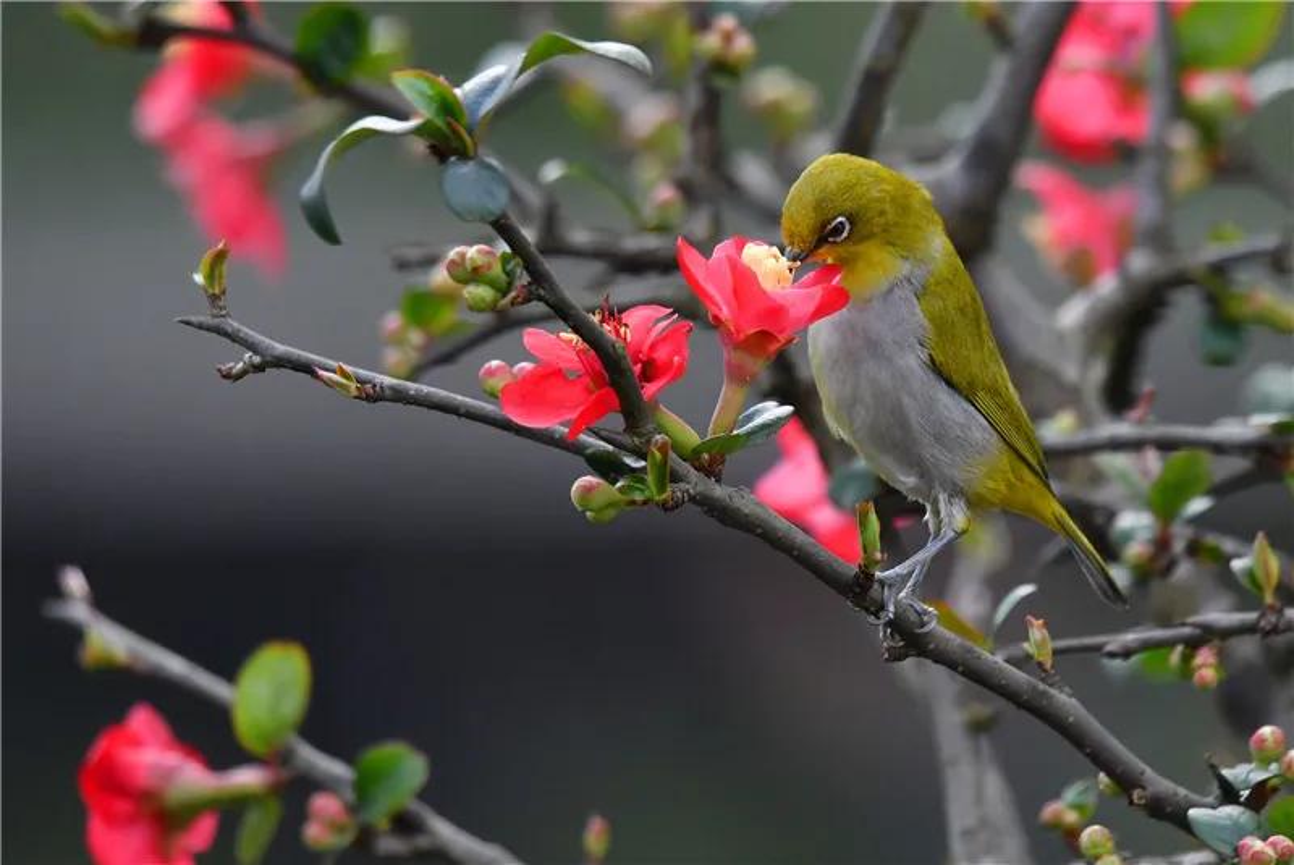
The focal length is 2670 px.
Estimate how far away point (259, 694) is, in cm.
54.7
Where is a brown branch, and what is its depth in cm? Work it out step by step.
Position in the image: (796, 548)
Endpoints: (181, 322), (1200, 799)
Size in the image = sqrt((1200 - 181)**2 + (799 - 322)**2) = 1125 px
True size ~ 19.3 cm
Distance from the camera = focal length * true size / size in the image = 2670 * 19.3 / 1125 = 45.8 cm
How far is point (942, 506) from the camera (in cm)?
62.6
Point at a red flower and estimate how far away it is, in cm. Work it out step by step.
Position in the image: (586, 375)
Endpoints: (502, 408), (691, 329)
Size in the image = sqrt((691 - 502)**2 + (408 - 329)**2) = 205 px
True size ~ 3.4 cm
Distance from the camera = focal length * true size / size in the image = 2670 * 3.4 / 205 = 44.3 cm
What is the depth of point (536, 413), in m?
0.437
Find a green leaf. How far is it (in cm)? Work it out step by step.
Position in the image: (532, 57)
Endpoints: (460, 94), (634, 47)
Size in the image = sqrt((634 - 460)**2 + (94 - 47)**2) = 180 px
True size ~ 3.0 cm
Distance from the camera = focal length * true size / size in the image = 2670 * 3.0 / 180 = 44.5 cm
